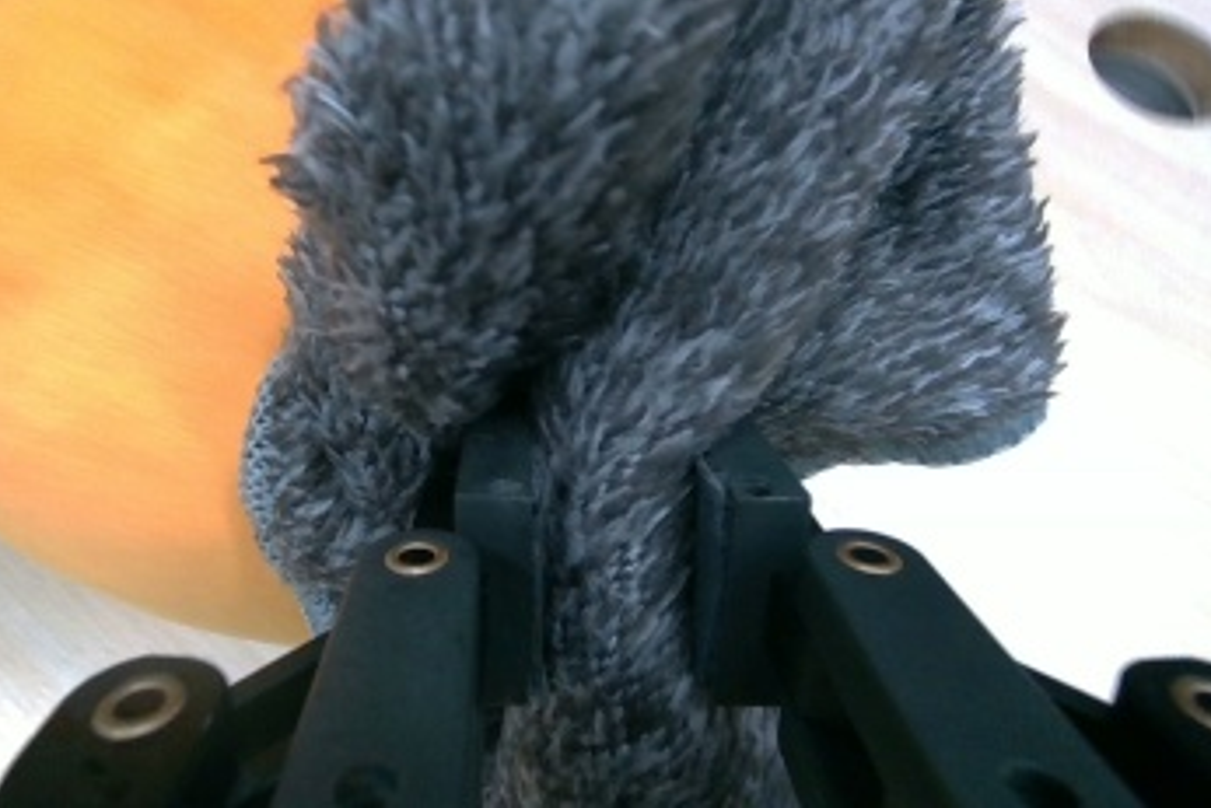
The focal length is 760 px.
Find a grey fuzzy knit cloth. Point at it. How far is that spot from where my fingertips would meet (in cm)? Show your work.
Where the fingertips would meet: at (590, 432), depth ≈ 11.2 cm
Grey fuzzy knit cloth: at (659, 183), depth ≈ 7.7 cm
Ahead = object depth - fingertip depth = 7.7 - 11.2 = -3.5 cm
Right of the fingertips ≈ 0.4 cm
Down from the fingertips ≈ -2.7 cm
Distance = √(ahead² + right² + down²) = √((-3.5)² + 0.4² + (-2.7)²) = 4.4 cm
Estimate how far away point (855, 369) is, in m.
0.10
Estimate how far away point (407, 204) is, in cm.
7.3
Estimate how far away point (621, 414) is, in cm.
8.1
